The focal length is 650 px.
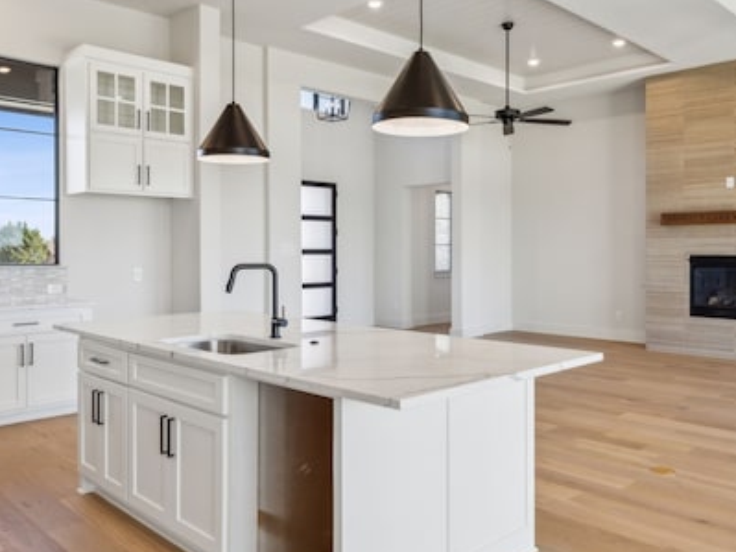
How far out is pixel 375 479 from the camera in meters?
2.03

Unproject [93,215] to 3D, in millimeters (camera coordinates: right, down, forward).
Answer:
(-2167, -485, 5203)

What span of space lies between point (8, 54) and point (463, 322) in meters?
5.76

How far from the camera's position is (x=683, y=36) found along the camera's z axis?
5806 mm

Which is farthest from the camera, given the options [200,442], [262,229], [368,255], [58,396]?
[368,255]

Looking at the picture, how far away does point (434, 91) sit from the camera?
249 cm

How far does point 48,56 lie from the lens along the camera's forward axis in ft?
16.2

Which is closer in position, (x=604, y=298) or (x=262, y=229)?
(x=262, y=229)

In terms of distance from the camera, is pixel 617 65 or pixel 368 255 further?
pixel 368 255

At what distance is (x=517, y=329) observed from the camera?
9.16 metres

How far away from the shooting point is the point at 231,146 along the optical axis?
3431 mm

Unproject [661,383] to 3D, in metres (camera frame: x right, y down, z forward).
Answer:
(2.63, 0.96, 5.72)

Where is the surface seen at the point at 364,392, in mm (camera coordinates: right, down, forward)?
(-8, 320, 1795)

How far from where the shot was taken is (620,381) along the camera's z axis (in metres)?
5.81

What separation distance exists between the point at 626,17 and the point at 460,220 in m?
3.54

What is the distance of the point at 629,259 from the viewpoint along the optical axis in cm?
798

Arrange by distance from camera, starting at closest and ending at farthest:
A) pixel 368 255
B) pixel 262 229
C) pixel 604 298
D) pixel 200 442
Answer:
pixel 200 442
pixel 262 229
pixel 604 298
pixel 368 255

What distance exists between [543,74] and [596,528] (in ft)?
20.5

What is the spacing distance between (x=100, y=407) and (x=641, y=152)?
691 centimetres

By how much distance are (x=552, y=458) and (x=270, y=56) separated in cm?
450

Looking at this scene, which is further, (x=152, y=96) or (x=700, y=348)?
(x=700, y=348)

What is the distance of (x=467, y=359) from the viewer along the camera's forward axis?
2300 mm

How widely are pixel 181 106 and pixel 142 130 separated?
413mm
